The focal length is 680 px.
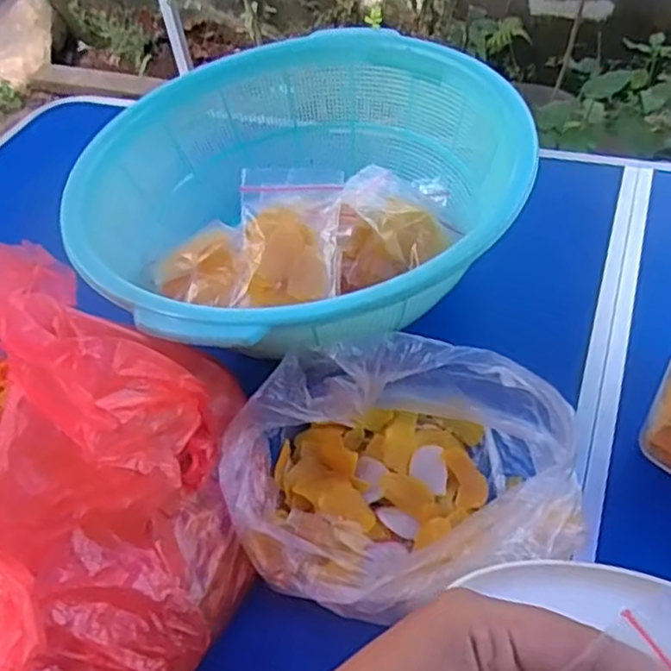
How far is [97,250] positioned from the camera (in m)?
0.45

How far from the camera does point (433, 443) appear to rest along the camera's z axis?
0.39 metres

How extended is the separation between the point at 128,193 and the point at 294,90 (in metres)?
0.16

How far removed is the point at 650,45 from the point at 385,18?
90.3 cm

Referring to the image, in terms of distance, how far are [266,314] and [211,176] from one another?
24.8 centimetres

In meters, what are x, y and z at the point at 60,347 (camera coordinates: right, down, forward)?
(-0.108, 0.005, 0.268)

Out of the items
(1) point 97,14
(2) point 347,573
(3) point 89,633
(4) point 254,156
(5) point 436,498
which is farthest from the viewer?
(1) point 97,14

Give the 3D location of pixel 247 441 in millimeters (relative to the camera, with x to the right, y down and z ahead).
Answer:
(-49, 58, 376)

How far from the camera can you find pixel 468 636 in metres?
0.21

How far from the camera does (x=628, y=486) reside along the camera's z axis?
36.8 centimetres

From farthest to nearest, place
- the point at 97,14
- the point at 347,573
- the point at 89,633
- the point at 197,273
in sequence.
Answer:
the point at 97,14
the point at 197,273
the point at 347,573
the point at 89,633

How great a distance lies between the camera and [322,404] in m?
0.39

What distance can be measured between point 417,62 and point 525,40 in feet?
4.68

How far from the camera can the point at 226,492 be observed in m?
0.35

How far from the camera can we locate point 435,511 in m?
0.36

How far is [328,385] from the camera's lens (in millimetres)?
391

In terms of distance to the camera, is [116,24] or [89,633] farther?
[116,24]

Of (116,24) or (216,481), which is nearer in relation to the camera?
(216,481)

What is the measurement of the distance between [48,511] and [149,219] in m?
0.27

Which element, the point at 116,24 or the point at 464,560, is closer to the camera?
the point at 464,560

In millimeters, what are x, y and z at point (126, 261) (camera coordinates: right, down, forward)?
(-145, -51, 470)

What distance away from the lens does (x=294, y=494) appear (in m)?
0.38

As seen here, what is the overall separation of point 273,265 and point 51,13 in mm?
2290
